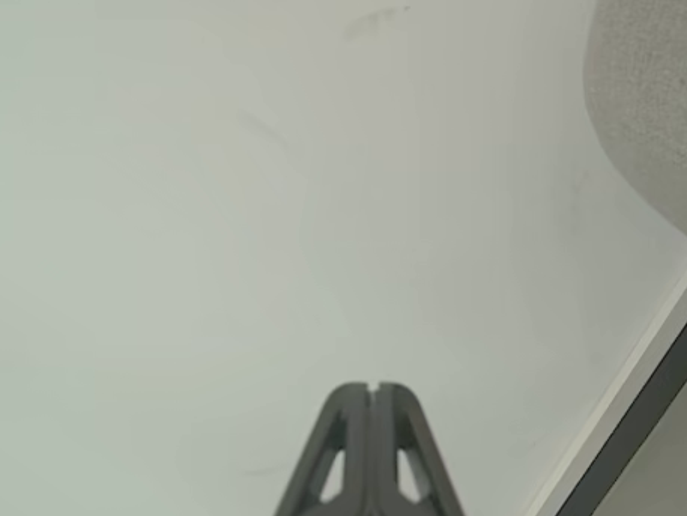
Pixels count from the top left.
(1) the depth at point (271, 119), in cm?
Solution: 59.5
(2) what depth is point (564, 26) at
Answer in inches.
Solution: 23.0
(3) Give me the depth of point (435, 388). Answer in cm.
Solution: 69.5
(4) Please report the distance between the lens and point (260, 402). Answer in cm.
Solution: 68.7
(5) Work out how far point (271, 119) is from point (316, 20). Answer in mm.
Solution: 81
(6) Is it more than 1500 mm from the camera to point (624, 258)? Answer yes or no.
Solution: no
